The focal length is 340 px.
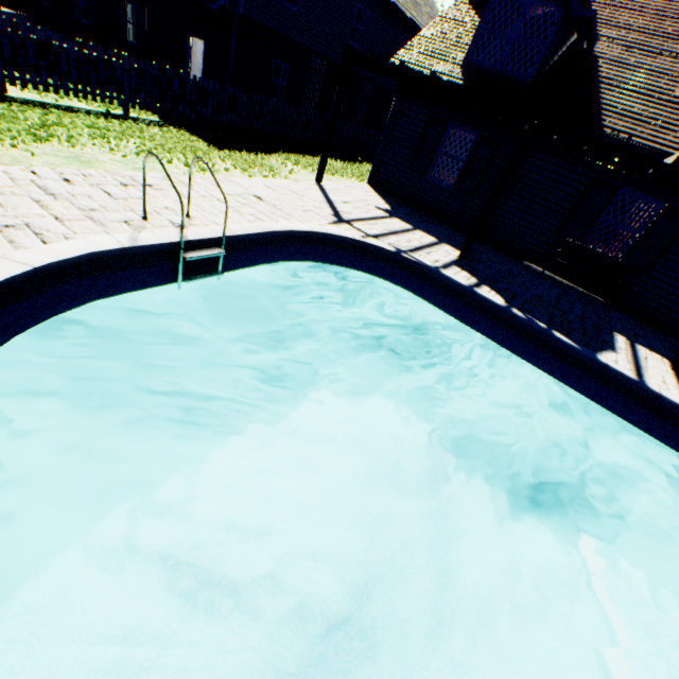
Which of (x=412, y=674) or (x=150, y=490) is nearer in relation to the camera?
(x=412, y=674)

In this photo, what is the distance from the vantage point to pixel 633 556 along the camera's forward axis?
5703 millimetres

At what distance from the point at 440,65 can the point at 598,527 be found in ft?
40.5

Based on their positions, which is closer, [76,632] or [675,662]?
[76,632]

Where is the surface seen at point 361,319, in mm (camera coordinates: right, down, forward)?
(524, -472, 8172)

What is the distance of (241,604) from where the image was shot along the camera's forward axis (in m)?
3.80

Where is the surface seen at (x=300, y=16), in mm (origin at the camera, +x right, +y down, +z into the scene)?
(-1739, -14504, 15242)

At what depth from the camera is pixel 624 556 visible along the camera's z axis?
5.64m

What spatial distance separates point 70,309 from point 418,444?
5.82 m

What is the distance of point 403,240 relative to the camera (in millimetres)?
8102

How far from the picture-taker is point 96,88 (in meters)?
8.80

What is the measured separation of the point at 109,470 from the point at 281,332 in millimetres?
4318

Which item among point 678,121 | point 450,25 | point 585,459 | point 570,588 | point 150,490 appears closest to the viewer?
point 150,490

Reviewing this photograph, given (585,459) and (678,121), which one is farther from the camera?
(678,121)

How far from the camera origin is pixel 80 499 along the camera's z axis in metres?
4.11

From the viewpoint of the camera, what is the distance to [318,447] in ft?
18.9

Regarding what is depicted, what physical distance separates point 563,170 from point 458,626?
34.7 feet

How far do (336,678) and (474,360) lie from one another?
554 centimetres

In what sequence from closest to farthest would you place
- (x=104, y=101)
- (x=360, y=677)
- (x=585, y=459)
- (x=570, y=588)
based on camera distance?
(x=360, y=677) → (x=570, y=588) → (x=585, y=459) → (x=104, y=101)

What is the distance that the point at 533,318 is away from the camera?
6598 mm

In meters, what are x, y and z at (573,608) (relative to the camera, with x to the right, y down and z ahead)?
(3.40, 3.91, 4.93)

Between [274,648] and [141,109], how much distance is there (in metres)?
12.8

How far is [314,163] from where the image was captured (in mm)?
11742
